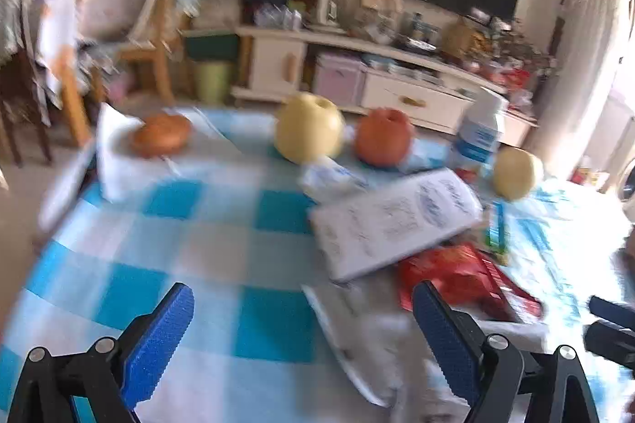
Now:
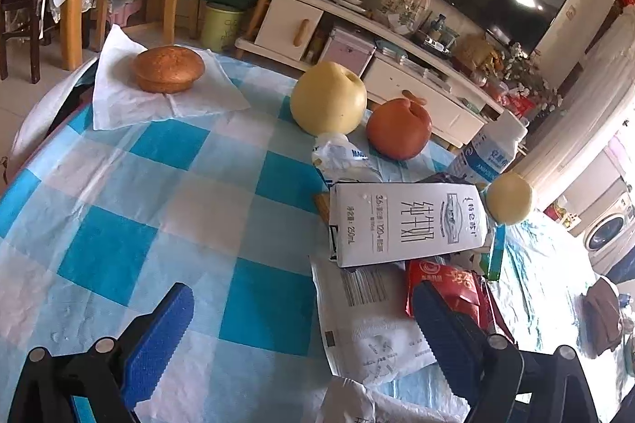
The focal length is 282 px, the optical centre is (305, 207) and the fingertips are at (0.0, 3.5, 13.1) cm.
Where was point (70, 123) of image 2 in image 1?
[83, 196]
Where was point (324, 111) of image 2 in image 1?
[302, 140]
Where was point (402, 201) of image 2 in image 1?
[378, 204]
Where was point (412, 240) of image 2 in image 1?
[398, 236]
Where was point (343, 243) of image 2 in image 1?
[330, 258]
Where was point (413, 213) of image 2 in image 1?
[391, 212]
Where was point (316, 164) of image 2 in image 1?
[304, 191]
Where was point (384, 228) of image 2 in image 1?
[366, 233]
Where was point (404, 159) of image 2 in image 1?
[393, 164]
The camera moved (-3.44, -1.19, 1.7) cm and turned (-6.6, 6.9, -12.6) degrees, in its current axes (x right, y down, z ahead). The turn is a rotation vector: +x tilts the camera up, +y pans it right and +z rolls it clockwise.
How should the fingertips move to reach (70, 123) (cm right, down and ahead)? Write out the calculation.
In image 1: (83, 196)
Lens distortion: too large to triangulate
Depth by eye ≈ 17.3 cm
Right of the camera ≈ -20.5 cm
Down from the camera ≈ -7.4 cm
Offset = (right, down, depth) − fingertips = (-20.5, -7.4, 17.3) − (0.0, 3.5, 13.1) = (-20.5, -10.9, 4.2) cm
Would the fingertips close on that exact spot? no
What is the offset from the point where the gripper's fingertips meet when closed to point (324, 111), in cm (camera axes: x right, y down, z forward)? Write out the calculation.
In image 1: (302, 140)
Lens distortion: small
Corrected for the turn = (302, 140) rotated by (6.6, -6.9, 12.6) degrees = (286, 102)
Shift in x = 286 − 324 = -38 px
Pixels from centre = 286 − 305 = -19 px
Depth = (focal length × move right − pixels from centre × move ahead) ÷ shift = (282 × (-3.44) − (-19) × 1.7) ÷ (-38) = (-970.08 − (-32.3)) ÷ (-38) = -937.78 ÷ (-38) = 24.7 cm
Right of the camera ≈ 1.8 cm
Down from the camera ≈ -8.9 cm
Offset = (right, down, depth) − fingertips = (1.8, -8.9, 24.7) − (0.0, 3.5, 13.1) = (1.8, -12.4, 11.6) cm
Would the fingertips close on that exact spot? no
